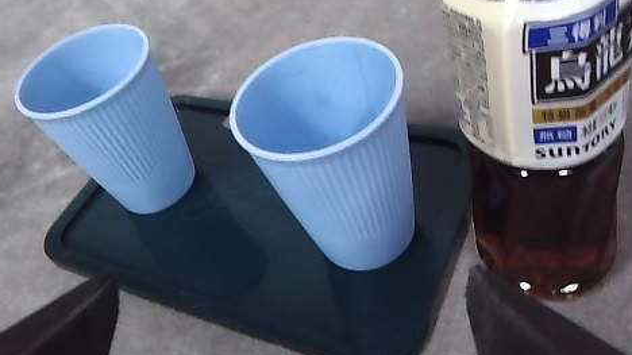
Compute the distance along the gripper's forward axis from the finger tips to the tray located at (224, 255). Answer in centimetres. 21.0 centimetres.
Can you confirm the tray located at (224, 255) lies to the right of the end effector? Yes or no? No.
